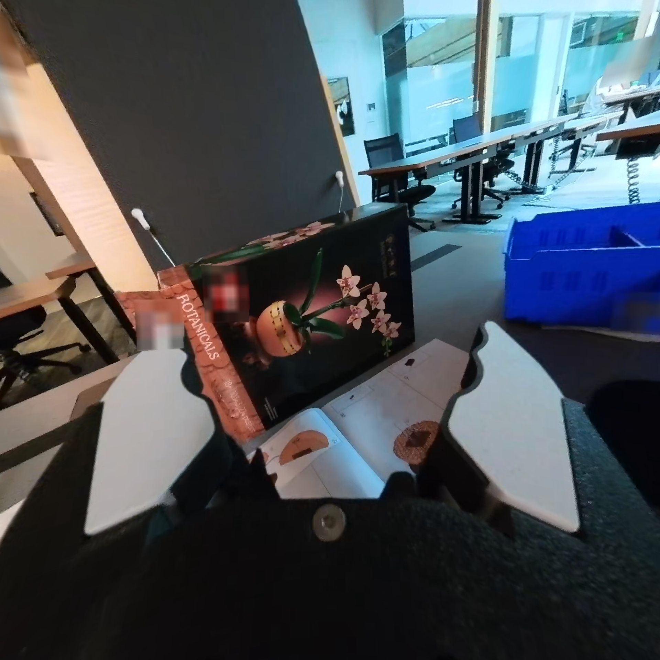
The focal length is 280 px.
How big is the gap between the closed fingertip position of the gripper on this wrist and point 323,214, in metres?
0.293

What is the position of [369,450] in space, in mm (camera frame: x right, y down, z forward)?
(39, 118, 271)

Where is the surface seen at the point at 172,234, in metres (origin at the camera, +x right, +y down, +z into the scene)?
(-0.177, -0.107, 0.312)

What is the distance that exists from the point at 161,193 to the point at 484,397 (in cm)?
36.0

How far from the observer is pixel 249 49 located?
0.324 meters

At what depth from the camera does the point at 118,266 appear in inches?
11.67

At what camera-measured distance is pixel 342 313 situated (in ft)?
1.029

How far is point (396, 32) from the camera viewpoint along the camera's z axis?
4228 mm

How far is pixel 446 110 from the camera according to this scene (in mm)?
4624

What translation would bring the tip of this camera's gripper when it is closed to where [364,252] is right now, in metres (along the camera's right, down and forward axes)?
(0.037, -0.075, 0.155)

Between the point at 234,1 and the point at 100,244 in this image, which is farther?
the point at 234,1

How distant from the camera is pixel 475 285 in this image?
511 millimetres

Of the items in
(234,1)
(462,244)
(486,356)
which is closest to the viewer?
(486,356)

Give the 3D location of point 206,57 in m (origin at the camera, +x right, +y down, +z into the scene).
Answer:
(-0.136, -0.301, 0.306)

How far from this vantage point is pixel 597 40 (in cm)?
430.0

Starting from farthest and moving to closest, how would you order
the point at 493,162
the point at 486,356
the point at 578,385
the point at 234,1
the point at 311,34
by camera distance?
the point at 311,34, the point at 493,162, the point at 234,1, the point at 578,385, the point at 486,356

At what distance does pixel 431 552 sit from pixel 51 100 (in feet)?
1.401

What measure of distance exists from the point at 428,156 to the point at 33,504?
3.052m

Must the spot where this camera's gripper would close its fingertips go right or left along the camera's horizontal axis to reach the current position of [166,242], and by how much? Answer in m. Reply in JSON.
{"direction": "left", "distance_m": 0.183}

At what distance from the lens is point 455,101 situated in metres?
4.533

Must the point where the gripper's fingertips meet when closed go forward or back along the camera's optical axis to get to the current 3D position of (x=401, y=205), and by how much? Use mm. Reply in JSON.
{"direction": "forward", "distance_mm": 161}

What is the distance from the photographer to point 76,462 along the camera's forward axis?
64 mm

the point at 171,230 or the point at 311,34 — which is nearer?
the point at 171,230

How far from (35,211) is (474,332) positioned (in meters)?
5.009

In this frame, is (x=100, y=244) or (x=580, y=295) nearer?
(x=100, y=244)

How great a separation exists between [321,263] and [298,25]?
322 millimetres

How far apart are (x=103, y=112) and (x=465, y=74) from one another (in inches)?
239.02
